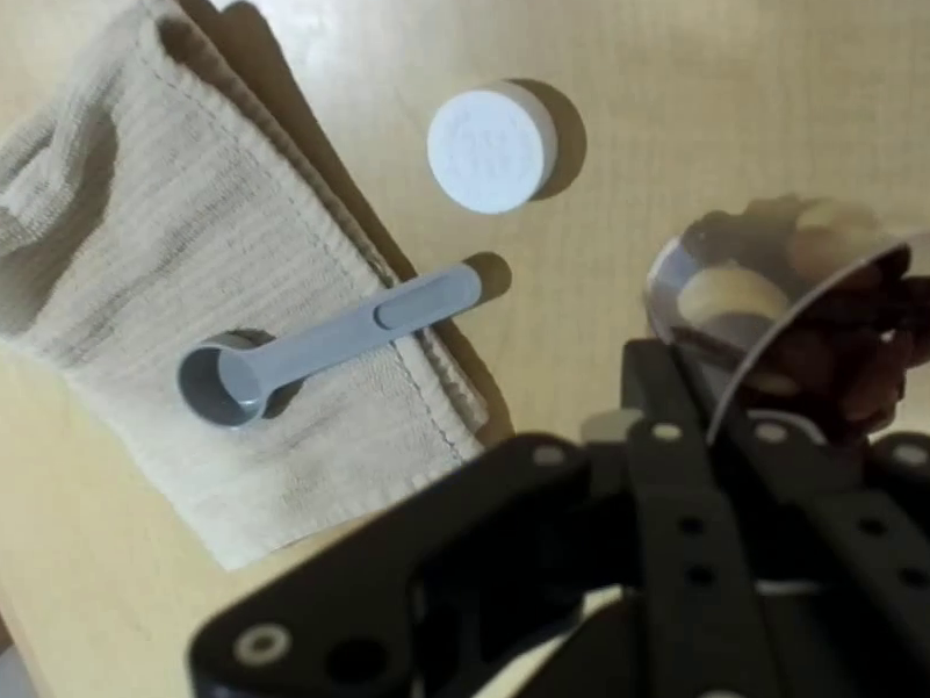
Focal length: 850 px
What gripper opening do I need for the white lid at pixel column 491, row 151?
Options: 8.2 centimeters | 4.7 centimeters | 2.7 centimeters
4.7 centimeters
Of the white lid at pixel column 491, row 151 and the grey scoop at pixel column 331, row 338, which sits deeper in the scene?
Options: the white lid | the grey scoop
the grey scoop
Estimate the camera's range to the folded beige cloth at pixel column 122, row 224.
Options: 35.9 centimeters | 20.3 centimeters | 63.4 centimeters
35.9 centimeters
